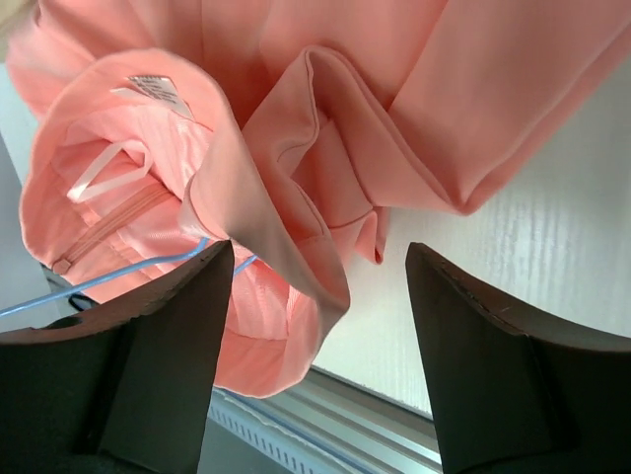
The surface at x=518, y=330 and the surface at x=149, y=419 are 8.3 cm apart.
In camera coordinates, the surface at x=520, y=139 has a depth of 15.5 cm.
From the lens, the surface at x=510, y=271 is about 20.3 cm away.
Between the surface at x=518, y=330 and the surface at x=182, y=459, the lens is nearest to the surface at x=518, y=330.
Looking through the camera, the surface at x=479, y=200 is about 17.4 cm away.
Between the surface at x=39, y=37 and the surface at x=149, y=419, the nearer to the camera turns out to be the surface at x=149, y=419.
